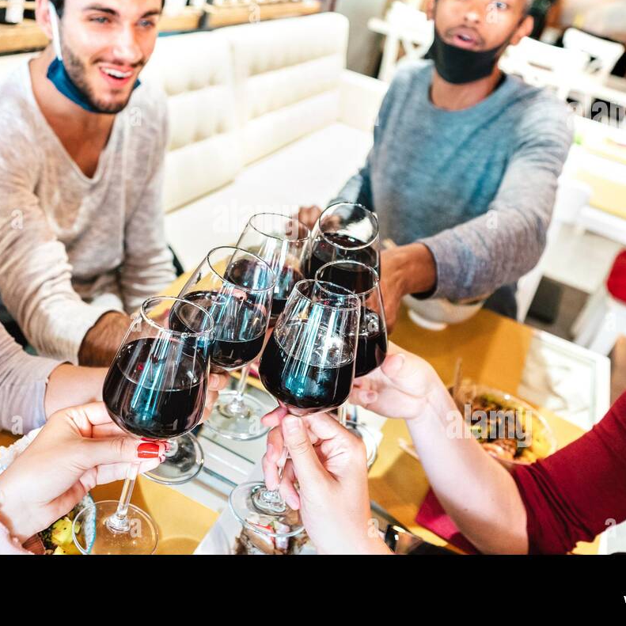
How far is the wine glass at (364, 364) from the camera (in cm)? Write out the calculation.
Edge pixels: (329, 261), (369, 469)
Physical size ≈ 28.1 cm
Size in pixels = √((369 − 329)² + (469 − 261)²) = 212 px
Focal length ≈ 710 px
Depth = focal length × physical size ÷ size in pixels = 710 × 28.1 ÷ 212 = 94.1 cm
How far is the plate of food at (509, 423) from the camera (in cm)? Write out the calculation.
Edge pixels: (465, 382), (535, 461)
Physical size ≈ 18.3 cm
Size in pixels = √((535 − 465)² + (461 − 382)²) = 106 px
Depth = focal length × physical size ÷ size in pixels = 710 × 18.3 ÷ 106 = 122.6 cm
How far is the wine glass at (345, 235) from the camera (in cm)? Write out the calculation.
Edge pixels: (302, 258), (379, 258)
Physical size ≈ 13.1 cm
Size in pixels = 379 − 302 = 77 px
Depth = focal length × physical size ÷ size in pixels = 710 × 13.1 ÷ 77 = 120.8 cm
